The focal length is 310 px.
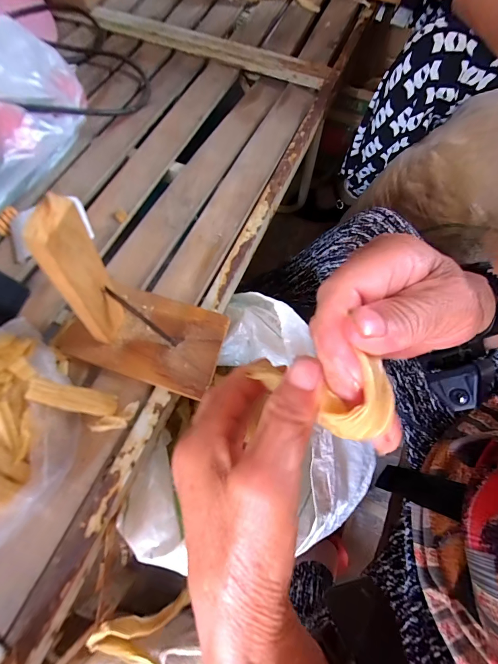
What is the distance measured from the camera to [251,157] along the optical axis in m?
0.49

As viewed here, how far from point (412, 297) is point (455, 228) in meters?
0.43

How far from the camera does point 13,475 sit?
0.27 m

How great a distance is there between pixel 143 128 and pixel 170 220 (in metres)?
0.24

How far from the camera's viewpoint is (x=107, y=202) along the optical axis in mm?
439

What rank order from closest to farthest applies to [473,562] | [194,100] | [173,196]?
[473,562]
[173,196]
[194,100]

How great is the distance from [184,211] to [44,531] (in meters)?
0.40

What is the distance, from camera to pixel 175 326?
36.1cm

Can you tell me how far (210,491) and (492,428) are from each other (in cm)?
32.7

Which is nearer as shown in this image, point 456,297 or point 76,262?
point 456,297

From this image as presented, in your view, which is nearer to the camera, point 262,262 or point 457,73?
point 457,73

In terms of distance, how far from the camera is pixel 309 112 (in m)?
0.54

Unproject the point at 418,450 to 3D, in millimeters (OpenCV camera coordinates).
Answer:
(198, 138, 364)

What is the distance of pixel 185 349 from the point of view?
0.35 meters

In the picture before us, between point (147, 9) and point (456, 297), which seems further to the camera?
point (147, 9)

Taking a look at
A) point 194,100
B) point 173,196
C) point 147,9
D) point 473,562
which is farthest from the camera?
point 147,9

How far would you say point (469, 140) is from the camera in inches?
17.24

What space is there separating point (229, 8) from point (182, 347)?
0.77 meters

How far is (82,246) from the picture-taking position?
0.24m

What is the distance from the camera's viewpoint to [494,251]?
431 mm

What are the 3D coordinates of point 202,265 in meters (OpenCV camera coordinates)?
(-0.060, -0.087, 0.408)

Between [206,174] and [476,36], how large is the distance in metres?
0.44

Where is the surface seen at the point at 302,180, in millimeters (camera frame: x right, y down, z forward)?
(134, -376, 777)
